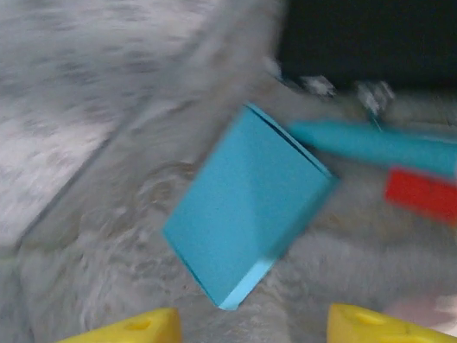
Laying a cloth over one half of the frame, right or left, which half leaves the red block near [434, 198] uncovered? Left
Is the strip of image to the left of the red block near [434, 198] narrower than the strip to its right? No
